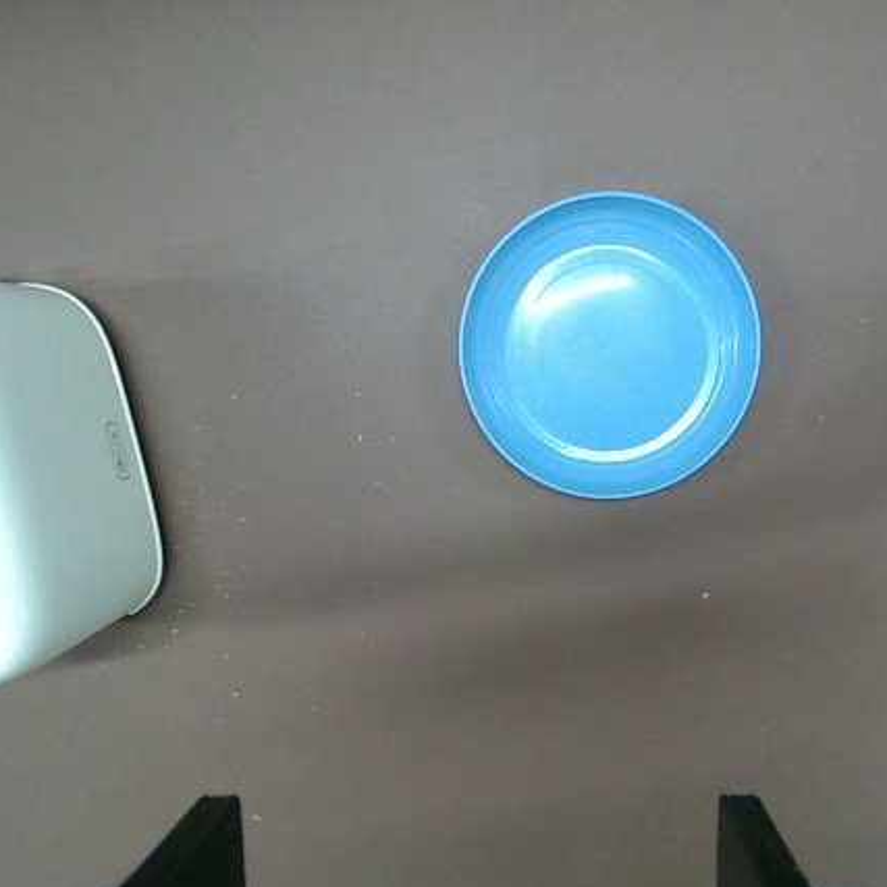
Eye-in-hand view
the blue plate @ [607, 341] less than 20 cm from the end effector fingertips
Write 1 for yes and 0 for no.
0
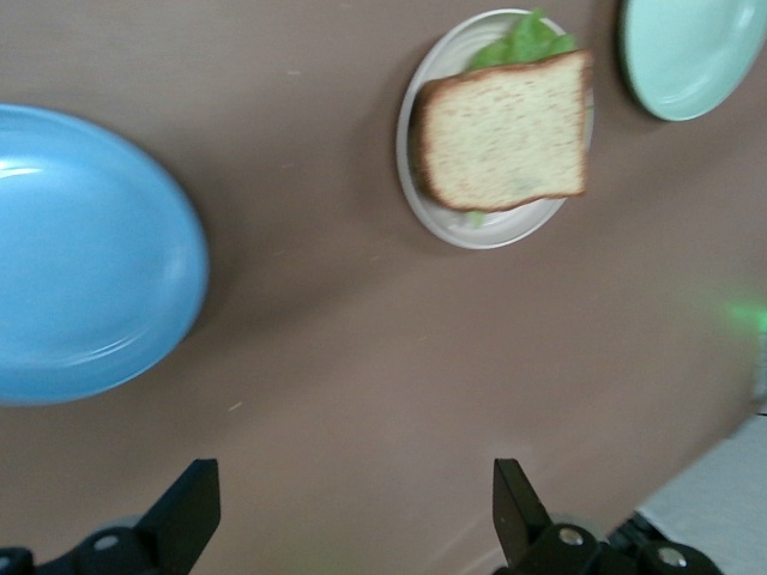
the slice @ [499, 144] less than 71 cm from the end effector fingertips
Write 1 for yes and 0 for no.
1
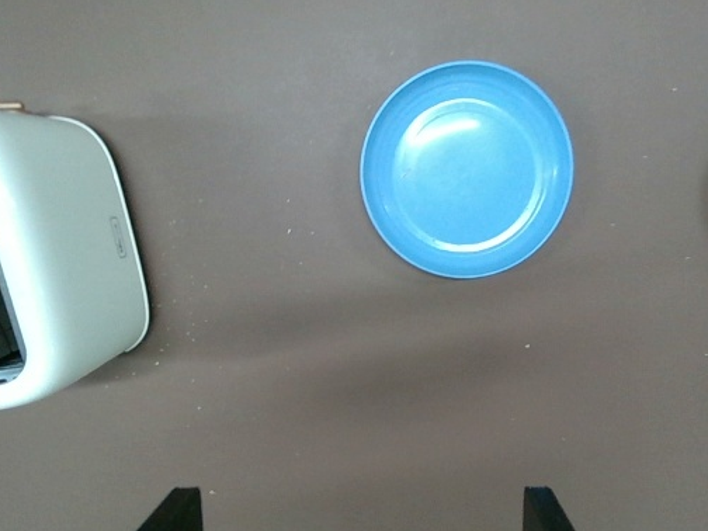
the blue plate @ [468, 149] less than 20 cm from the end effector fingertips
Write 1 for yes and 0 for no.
0
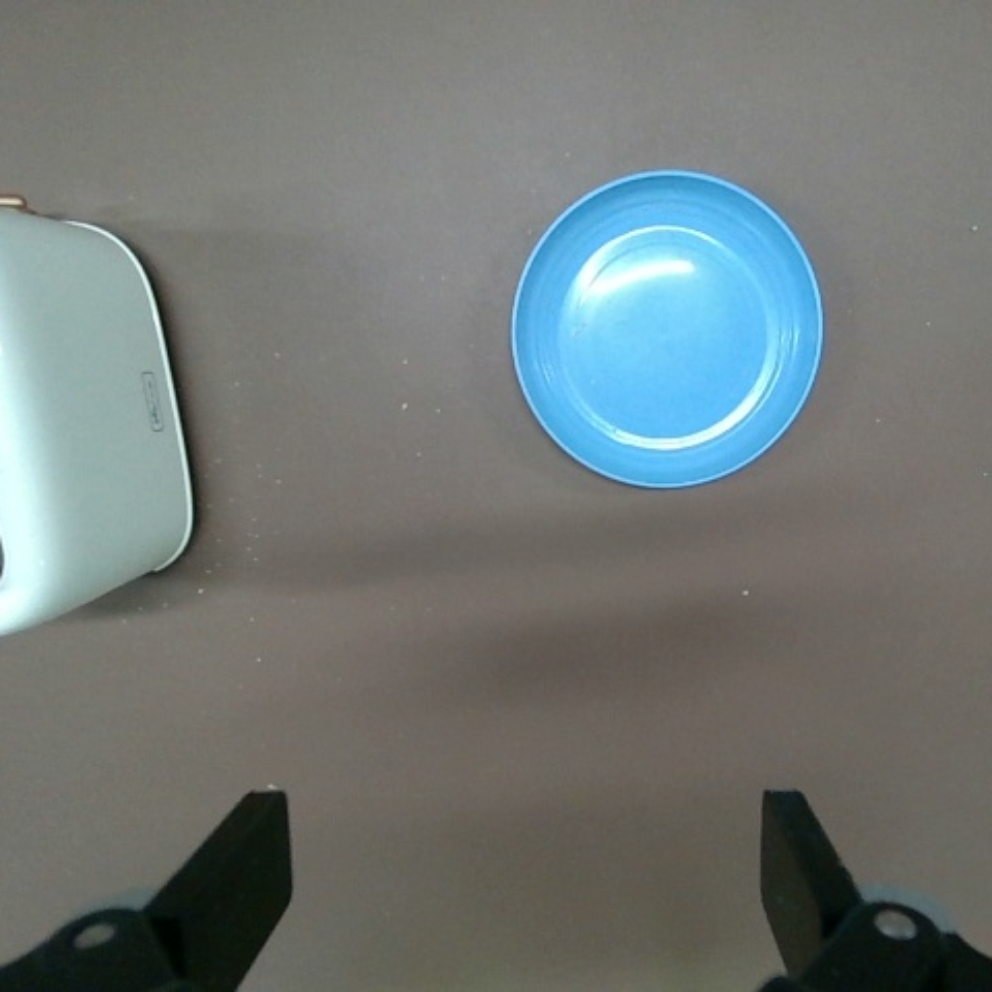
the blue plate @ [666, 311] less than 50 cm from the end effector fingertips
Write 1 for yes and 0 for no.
1
